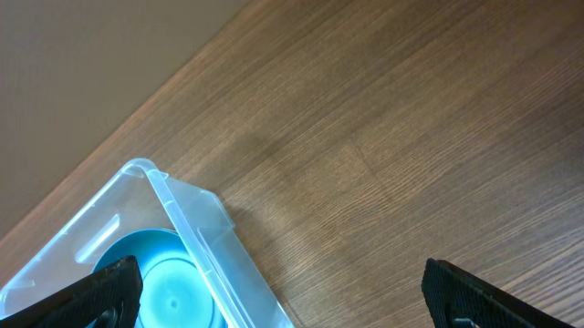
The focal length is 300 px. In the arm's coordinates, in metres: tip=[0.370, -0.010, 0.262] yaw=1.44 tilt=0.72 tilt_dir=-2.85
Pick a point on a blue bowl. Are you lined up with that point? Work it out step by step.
Blue bowl: pixel (177, 303)
Spot straight below the gripper: (367, 240)
Gap right in the picture ≈ -0.237 m
Gap up in the picture ≈ -0.084 m
Picture right, in the arm's axes = (cos(yaw), sin(yaw)) = (cos(1.44), sin(1.44)) = (0.130, 0.991)
Picture up, in the arm's axes = (-sin(yaw), cos(yaw)) = (-0.991, 0.130)
Move = gap right · picture right + gap up · picture up = -0.237 · (0.130, 0.991) + (-0.084) · (-0.991, 0.130) = (0.052, -0.246) m
New position = tip + move = (0.370, -0.010) + (0.052, -0.246) = (0.422, -0.256) m
Distance to move = √(0.052² + (-0.246)²) = 0.251 m
Lined up (within 0.02 m)? 0.251 ≥ 0.02, so no
